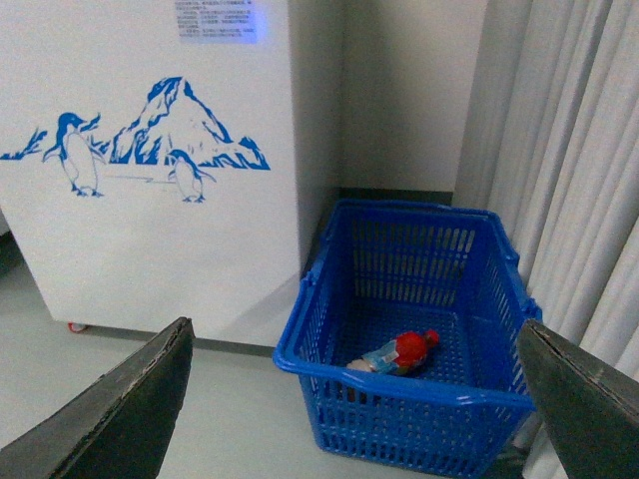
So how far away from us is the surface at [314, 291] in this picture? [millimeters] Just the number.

623

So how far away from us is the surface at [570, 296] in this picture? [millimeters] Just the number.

451

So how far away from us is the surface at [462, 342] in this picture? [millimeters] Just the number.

807

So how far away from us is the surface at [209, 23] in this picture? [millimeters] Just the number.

464

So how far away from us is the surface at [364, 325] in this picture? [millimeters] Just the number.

857

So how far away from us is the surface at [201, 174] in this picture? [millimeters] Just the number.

570

